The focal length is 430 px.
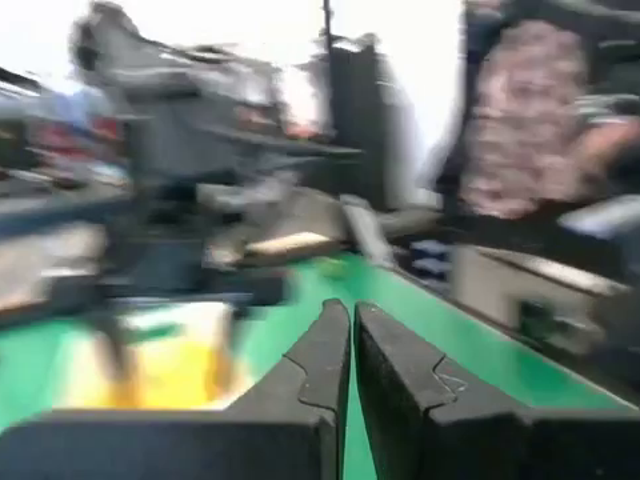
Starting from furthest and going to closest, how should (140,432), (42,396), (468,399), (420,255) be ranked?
1. (420,255)
2. (42,396)
3. (468,399)
4. (140,432)

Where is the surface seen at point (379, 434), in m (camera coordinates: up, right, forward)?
(-0.036, 0.011, 0.080)

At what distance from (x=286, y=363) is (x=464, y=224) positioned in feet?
2.806

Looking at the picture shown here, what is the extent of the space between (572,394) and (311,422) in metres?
0.442

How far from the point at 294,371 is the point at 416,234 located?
866mm

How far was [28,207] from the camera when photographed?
95.7cm

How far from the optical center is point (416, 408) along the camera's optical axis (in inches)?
2.37

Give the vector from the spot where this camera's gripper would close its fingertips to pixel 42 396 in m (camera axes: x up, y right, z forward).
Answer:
(-0.153, -0.316, 0.357)

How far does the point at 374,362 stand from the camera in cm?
8.1

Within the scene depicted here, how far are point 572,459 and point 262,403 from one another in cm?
3.8

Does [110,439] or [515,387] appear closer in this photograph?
[110,439]

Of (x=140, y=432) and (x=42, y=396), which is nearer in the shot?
(x=140, y=432)

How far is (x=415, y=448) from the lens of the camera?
0.061 meters

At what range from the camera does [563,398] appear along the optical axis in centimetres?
38.5

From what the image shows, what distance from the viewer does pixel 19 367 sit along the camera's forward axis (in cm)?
53.6

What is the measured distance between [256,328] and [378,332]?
0.519 m

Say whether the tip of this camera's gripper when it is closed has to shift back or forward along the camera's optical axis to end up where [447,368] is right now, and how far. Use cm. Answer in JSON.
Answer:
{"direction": "back", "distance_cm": 3.9}

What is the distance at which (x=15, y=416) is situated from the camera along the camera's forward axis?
43.8 cm

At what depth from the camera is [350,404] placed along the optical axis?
0.397 meters

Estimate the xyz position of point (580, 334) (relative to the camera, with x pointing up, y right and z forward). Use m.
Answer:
(-0.101, 0.281, 0.467)

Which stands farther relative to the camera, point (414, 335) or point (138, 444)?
point (414, 335)

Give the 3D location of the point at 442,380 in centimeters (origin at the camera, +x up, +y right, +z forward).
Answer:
(-2.2, 1.9, 6.6)

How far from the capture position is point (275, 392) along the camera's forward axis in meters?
0.063

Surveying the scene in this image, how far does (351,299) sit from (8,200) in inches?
35.08

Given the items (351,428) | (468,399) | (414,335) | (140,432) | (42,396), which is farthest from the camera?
(42,396)

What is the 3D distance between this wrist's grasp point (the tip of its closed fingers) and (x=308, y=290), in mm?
590

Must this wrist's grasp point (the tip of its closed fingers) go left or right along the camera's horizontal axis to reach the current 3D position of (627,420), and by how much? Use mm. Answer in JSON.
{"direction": "right", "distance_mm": 17}
